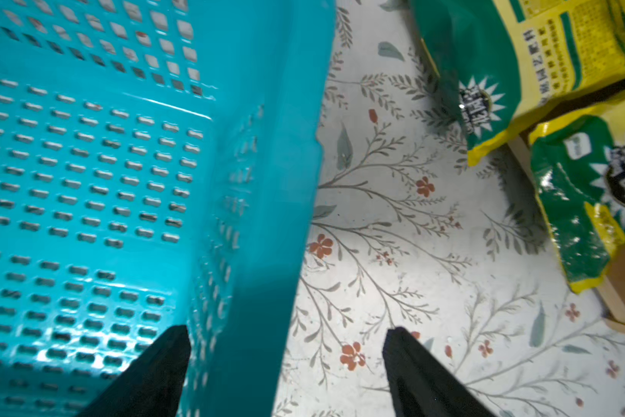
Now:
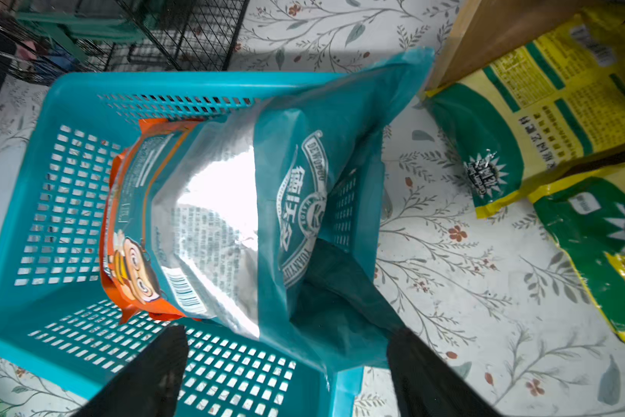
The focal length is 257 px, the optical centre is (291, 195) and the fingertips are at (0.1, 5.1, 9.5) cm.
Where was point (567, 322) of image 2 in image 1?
[513, 276]
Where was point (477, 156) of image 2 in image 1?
[469, 82]
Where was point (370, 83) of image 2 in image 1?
out of view
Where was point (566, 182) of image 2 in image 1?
[563, 121]
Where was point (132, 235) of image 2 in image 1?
out of view
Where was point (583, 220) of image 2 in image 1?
[573, 166]
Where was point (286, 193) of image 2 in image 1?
out of view
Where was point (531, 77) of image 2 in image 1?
out of view
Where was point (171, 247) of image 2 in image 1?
out of view
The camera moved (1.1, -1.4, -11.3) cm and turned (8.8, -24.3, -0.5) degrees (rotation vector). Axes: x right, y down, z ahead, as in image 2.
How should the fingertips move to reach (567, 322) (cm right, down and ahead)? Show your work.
Same point in image 1: (513, 276)
Lens distortion: small
Corrected for the turn = (513, 276) rotated by (-8.8, 24.3, 0.5) degrees = (901, 422)
Disparity in x = 901 - 567 = 334 px
Pixels from centre = 901 - 291 = 610 px
Depth = (focal length × move right - pixels from centre × move ahead) / disparity = (257 × 1.1 - 610 × (-11.3)) / 334 = (282.7 - (-6893)) / 334 = 7175.7 / 334 = 21.5 cm
Right of the camera ≈ 23.2 cm
Down from the camera ≈ 10.0 cm
From the fingertips = (right, down, depth) - fingertips = (23.2, 10.0, 21.5) - (0.1, 5.1, 9.5) = (23.1, 4.9, 12.0) cm
Between the fingers? no
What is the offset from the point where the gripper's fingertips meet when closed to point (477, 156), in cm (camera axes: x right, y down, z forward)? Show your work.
Same point in image 1: (469, 82)
Lens distortion: small
Corrected for the turn = (469, 82) rotated by (-8.8, 24.3, 0.5) degrees = (691, 81)
Disparity in x = 691 - 477 = 214 px
Pixels from centre = 691 - 291 = 400 px
Depth = (focal length × move right - pixels from centre × move ahead) / disparity = (257 × 1.1 - 400 × (-11.3)) / 214 = (282.7 - (-4520)) / 214 = 4802.7 / 214 = 22.4 cm
Right of the camera ≈ 16.3 cm
Down from the camera ≈ -3.1 cm
From the fingertips = (right, down, depth) - fingertips = (16.3, -3.1, 22.4) - (0.1, 5.1, 9.5) = (16.2, -8.2, 12.9) cm
Between the fingers? no
